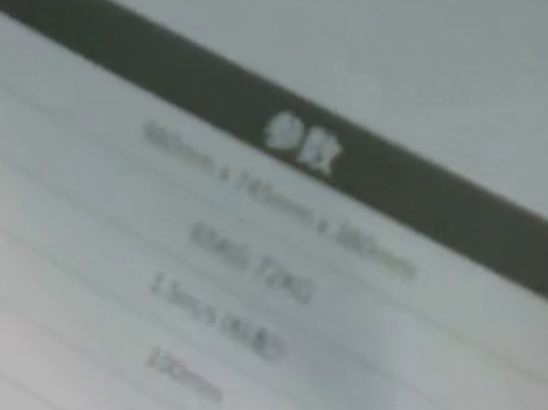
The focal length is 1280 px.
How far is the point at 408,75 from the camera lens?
151 mm

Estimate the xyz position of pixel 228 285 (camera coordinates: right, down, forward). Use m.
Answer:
(-0.006, 0.010, 0.158)

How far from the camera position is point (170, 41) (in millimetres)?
163

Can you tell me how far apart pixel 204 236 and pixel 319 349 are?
20 mm

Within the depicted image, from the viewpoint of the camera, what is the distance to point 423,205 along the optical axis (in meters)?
0.149

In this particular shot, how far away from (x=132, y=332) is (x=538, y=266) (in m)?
0.052

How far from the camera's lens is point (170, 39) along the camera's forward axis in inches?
6.42

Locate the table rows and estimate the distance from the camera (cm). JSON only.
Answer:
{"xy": [217, 306], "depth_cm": 15.8}

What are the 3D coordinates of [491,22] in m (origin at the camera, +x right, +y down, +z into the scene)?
(0.025, -0.021, 0.147)

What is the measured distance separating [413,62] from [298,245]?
0.026 meters

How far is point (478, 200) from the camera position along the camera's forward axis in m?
0.147

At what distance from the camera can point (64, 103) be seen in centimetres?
16.9

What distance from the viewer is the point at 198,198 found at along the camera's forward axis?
0.526 ft

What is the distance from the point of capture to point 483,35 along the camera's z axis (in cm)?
14.8
